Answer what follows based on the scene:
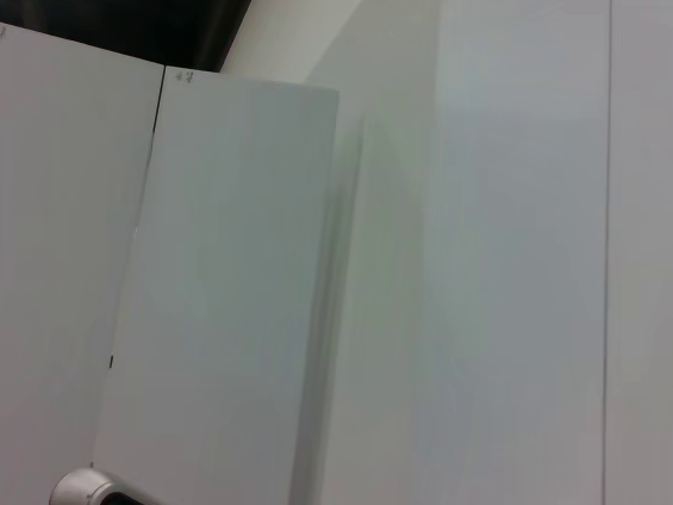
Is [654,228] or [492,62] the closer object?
[654,228]

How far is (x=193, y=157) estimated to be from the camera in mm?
1451

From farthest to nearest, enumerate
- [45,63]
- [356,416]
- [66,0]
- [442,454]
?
[66,0] > [45,63] > [356,416] > [442,454]

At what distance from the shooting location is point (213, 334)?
1352 mm

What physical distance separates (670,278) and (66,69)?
4.095 feet

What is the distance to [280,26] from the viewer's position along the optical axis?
2.415 meters

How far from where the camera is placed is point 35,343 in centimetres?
133.0

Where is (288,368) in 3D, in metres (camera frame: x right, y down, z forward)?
(-0.089, 0.216, 1.337)

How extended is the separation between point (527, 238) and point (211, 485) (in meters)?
0.788

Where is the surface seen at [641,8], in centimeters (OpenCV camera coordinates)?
(28.5, -22.8, 68.2)

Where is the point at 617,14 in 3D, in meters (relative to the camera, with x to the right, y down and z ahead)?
(0.276, -0.233, 0.715)

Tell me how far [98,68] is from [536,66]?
97.0 centimetres

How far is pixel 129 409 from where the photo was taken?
51.79 inches

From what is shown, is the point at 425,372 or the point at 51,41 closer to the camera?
the point at 425,372

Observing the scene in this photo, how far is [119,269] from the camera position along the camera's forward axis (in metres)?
1.381

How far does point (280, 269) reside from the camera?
138.9cm

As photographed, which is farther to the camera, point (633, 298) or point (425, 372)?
point (425, 372)

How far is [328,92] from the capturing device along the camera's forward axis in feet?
4.961

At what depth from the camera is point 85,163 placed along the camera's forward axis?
1.421m

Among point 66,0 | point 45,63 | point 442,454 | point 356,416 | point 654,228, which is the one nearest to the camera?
point 654,228

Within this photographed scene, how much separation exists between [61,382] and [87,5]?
10.419 ft

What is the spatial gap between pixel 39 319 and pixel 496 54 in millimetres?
933

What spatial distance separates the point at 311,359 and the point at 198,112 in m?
0.552
